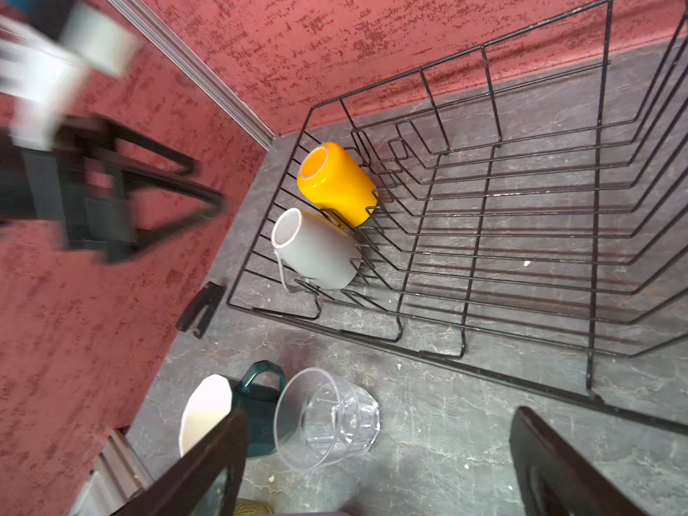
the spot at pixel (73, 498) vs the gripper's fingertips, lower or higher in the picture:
Lower
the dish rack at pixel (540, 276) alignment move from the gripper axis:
17 cm to the right, 7 cm down
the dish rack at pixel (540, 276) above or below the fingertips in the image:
Above
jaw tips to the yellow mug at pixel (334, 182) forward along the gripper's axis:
33 cm
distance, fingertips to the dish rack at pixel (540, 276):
28 cm
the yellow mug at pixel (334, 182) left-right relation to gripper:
Left
